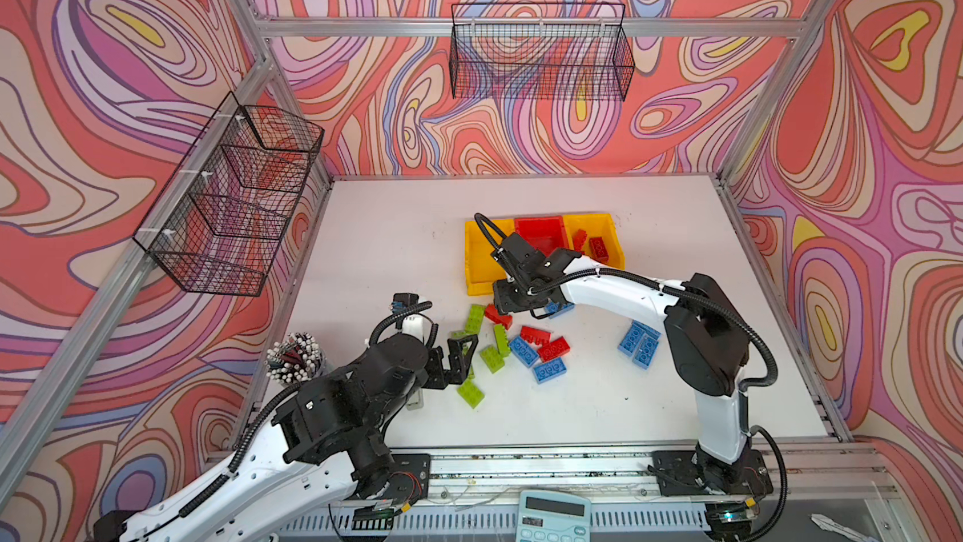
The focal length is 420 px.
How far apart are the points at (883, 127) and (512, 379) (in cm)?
83.8
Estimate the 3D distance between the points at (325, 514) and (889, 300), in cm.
103.9
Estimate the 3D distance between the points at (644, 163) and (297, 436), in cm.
111.4
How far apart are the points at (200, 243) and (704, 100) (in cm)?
117.4
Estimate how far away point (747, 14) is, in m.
0.936
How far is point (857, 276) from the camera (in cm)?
80.5
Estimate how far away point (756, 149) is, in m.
1.148
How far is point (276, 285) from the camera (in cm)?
102.1
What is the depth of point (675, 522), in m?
0.708
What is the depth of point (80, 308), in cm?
54.9
